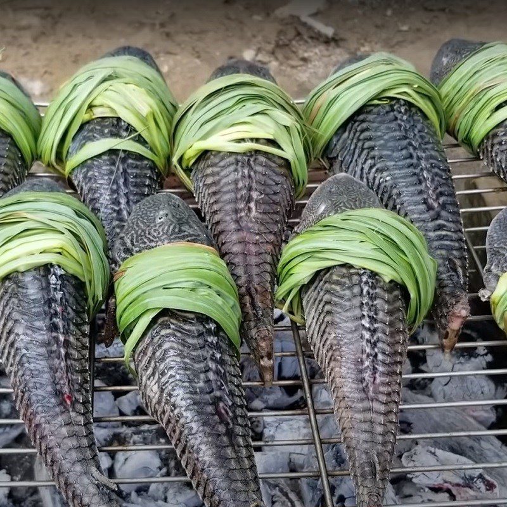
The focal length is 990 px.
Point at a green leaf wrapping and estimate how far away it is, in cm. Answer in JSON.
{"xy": [360, 251], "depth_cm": 65.9}
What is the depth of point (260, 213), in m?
0.71
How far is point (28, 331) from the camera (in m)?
0.64
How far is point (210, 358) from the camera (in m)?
0.64
